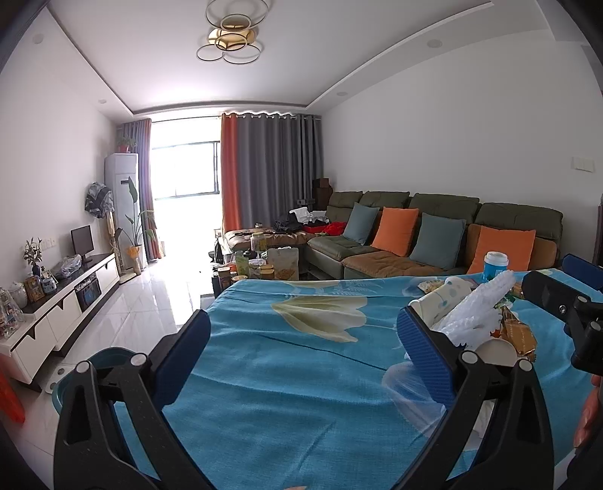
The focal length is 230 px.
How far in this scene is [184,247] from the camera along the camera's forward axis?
3622 millimetres

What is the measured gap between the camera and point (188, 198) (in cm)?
350.8

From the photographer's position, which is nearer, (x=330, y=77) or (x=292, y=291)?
(x=292, y=291)

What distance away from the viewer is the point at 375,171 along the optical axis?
2727 mm

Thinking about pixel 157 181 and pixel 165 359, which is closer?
pixel 165 359

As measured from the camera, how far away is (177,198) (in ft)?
11.264

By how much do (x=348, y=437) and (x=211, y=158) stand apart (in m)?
4.023

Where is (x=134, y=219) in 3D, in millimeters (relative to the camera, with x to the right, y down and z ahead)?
(-2393, -347, 2644)

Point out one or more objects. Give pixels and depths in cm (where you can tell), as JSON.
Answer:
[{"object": "foam netting", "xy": [475, 309], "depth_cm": 14.8}, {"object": "cup", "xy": [445, 298], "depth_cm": 21.0}, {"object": "white TV cabinet", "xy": [64, 302]}, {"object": "teal bin", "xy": [94, 362]}]

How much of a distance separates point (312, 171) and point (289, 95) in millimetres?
1432

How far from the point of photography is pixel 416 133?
200.2 centimetres

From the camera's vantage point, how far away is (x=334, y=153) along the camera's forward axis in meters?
3.603

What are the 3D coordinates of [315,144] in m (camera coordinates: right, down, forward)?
(0.212, -1.793, 3.902)

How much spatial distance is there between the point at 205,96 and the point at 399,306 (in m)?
3.517

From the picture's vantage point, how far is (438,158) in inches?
70.99

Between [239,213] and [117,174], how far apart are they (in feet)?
6.855

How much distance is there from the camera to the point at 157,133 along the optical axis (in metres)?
3.015

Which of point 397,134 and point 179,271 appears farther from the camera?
point 179,271
